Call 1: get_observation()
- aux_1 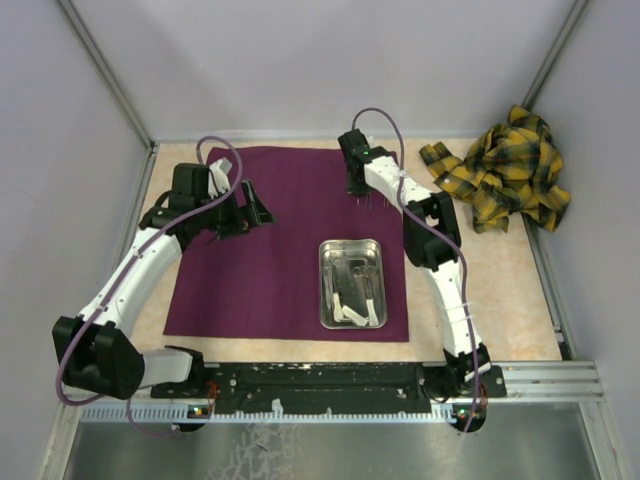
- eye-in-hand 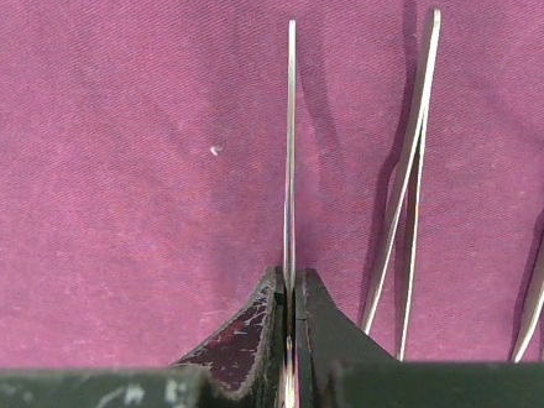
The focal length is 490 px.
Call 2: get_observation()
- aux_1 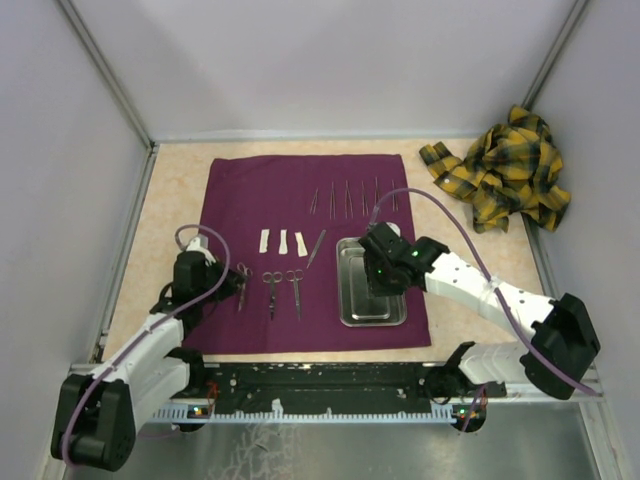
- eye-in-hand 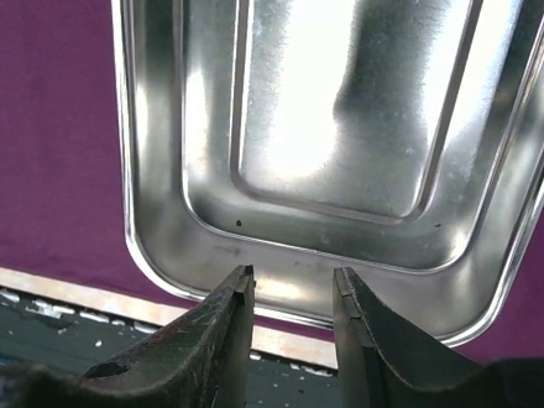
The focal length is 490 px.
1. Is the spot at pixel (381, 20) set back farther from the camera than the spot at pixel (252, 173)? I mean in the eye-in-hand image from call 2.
No.
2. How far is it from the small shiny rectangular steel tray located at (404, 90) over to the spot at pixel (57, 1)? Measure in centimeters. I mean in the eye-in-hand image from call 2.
I'd say 15.6 centimetres.
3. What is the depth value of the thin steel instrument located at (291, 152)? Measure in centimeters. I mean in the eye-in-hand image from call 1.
14.0 centimetres, roughly.
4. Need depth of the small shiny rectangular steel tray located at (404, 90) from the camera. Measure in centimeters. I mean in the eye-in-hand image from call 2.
About 19.8 centimetres from the camera.
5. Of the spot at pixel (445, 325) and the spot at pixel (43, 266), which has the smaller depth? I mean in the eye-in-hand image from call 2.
The spot at pixel (445, 325), by the look of it.
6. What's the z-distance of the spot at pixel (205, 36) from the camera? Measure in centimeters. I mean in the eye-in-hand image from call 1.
It's about 13.3 centimetres away.
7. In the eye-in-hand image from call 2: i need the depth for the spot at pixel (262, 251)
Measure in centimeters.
The camera is 24.6 centimetres from the spot at pixel (262, 251).
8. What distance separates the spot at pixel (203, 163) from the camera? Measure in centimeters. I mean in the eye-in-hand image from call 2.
Estimated at 23.8 centimetres.
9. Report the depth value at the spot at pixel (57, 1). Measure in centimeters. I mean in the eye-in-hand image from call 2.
Roughly 21.8 centimetres.
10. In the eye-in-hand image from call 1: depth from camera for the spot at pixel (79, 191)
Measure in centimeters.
14.9 centimetres.
